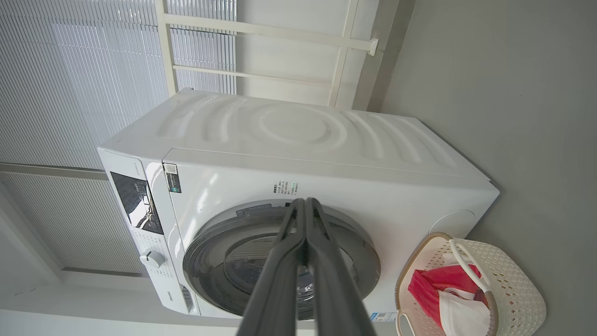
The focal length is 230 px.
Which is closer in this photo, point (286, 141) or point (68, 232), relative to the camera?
point (286, 141)

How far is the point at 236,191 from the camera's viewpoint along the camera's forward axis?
0.46 metres

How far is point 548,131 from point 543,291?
1.005 feet

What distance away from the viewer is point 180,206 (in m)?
0.48

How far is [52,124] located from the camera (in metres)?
1.40

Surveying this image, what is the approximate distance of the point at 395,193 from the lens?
47.6cm

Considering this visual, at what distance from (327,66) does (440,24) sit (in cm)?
59.7

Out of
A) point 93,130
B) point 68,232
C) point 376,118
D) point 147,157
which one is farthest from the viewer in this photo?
point 68,232

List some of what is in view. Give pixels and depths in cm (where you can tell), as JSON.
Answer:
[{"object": "whole machine", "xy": [326, 153], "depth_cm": 54.5}, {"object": "white rail", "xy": [261, 32]}]

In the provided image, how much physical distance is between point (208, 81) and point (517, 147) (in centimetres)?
128.9

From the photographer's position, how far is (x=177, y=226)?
51.0cm

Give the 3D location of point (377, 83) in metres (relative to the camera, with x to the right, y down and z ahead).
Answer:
(0.392, -0.520, 1.134)

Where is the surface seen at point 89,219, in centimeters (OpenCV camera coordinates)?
(-166.5, 25.4, 178.0)

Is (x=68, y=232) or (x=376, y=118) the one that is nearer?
(x=376, y=118)

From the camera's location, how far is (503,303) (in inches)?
13.88

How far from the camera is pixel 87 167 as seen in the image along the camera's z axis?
1.57m

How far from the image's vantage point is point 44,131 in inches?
55.80

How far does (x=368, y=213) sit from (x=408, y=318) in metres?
0.35
